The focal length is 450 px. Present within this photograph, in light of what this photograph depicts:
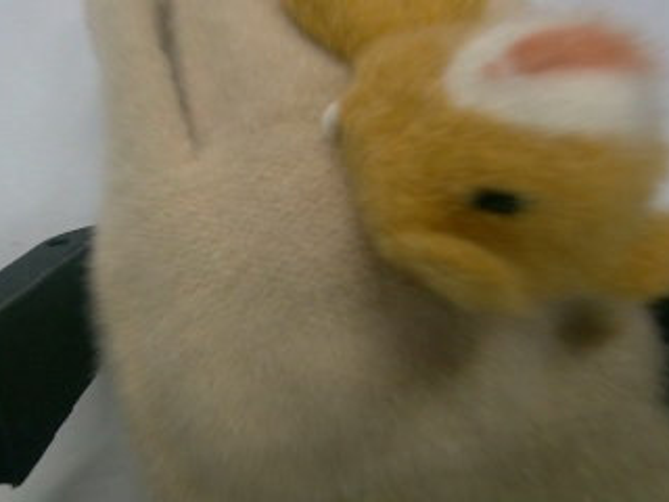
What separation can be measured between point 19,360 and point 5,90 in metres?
0.092

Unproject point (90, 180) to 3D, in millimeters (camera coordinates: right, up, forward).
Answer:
(-60, 17, 110)

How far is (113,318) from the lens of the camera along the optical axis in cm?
8.2

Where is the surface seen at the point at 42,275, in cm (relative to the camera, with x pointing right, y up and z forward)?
(-4.3, -0.4, 6.4)

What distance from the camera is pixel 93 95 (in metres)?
0.117

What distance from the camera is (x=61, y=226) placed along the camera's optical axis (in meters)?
0.106

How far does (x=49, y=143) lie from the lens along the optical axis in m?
0.112

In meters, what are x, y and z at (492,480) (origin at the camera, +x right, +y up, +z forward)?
(0.026, -0.038, 0.075)

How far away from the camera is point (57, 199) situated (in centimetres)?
10.8

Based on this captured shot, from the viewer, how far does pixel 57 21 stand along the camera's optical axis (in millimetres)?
123

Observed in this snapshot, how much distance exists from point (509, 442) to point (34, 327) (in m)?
0.076

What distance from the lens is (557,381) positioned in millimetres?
79

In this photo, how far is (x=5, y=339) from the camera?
5.7 cm

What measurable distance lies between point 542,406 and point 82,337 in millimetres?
77

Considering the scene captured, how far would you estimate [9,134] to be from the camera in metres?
0.112
